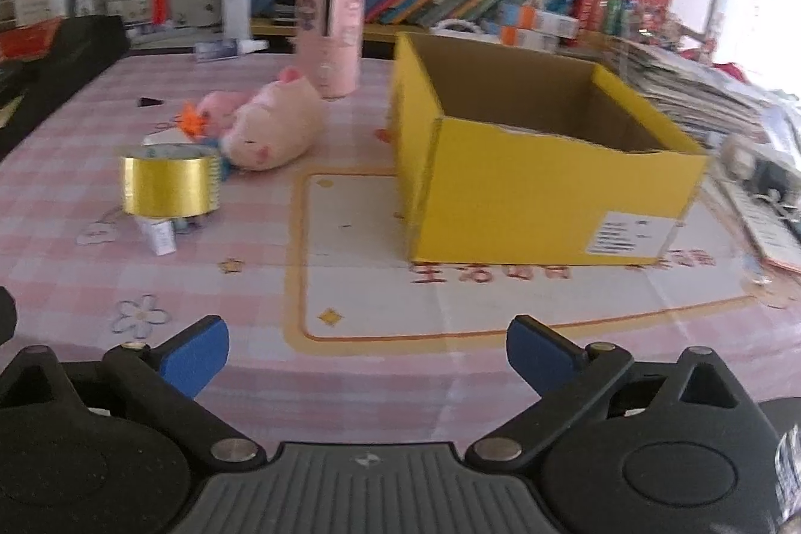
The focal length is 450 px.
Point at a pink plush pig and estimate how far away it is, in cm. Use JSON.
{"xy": [282, 119], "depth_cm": 39.4}
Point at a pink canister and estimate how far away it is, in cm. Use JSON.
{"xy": [329, 6], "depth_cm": 49.7}
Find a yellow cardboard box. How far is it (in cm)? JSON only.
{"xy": [529, 158], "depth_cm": 28.0}
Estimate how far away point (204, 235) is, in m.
0.34
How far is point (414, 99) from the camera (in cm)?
35.2
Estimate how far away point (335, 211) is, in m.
0.38
